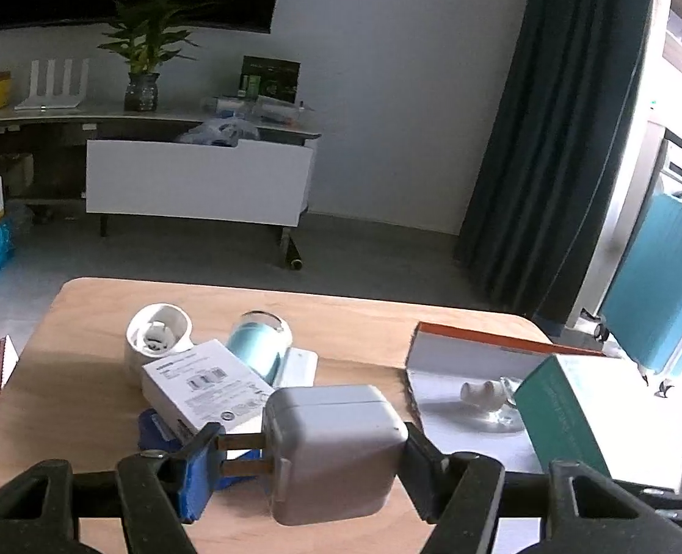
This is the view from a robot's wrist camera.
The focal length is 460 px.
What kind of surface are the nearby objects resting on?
A light wooden tabletop
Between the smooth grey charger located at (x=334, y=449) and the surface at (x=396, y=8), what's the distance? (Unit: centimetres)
162.3
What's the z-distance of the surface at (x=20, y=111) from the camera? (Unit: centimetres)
107.9
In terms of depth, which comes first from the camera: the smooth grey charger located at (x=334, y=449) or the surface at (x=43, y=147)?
smooth grey charger located at (x=334, y=449)
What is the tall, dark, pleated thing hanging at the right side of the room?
A curtain
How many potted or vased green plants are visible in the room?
One
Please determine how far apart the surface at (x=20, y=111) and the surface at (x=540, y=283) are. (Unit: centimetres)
167.8
